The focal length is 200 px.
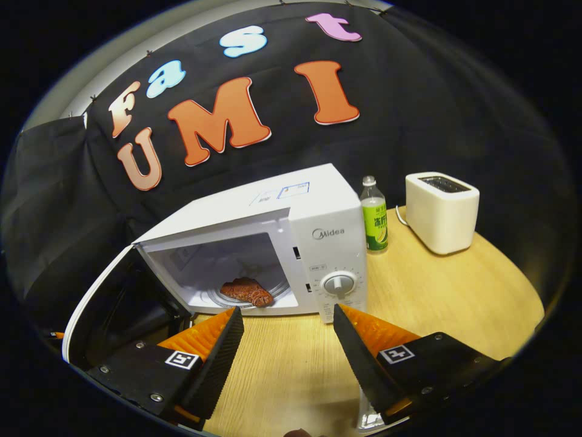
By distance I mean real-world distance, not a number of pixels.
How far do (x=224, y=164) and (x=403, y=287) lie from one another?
2.095ft

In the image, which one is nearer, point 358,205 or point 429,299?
point 358,205

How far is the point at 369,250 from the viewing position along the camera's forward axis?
0.41 metres

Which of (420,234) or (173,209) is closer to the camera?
(420,234)

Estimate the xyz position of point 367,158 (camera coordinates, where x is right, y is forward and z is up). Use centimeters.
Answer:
(24.8, 56.5, 22.0)

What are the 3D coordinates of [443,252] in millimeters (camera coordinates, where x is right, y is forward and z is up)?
(318, 302, -76)

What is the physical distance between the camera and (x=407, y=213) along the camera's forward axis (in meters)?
0.47

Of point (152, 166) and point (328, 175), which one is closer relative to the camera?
point (328, 175)

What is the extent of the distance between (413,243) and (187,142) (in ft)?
2.56

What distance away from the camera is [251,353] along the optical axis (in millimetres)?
226

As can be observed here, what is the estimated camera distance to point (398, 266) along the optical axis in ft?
1.12

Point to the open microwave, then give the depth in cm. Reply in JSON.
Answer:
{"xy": [281, 243], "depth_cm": 21.1}

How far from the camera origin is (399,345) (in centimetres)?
6.8

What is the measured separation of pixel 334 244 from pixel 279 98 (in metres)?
0.56

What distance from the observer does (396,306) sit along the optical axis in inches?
9.90

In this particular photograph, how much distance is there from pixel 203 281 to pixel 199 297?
55 mm

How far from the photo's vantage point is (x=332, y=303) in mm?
220

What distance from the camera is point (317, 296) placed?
0.22m
